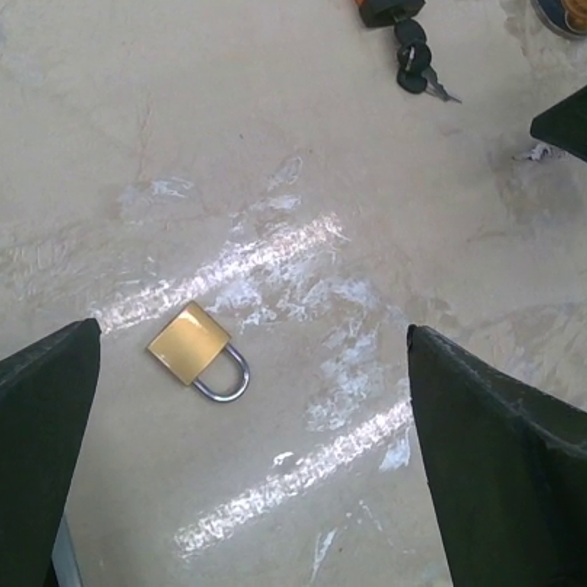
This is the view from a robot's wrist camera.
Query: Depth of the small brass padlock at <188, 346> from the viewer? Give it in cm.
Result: Around 30.9 cm.
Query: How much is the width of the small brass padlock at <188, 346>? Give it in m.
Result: Around 0.035 m.
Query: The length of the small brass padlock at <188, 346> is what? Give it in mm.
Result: Around 57 mm.
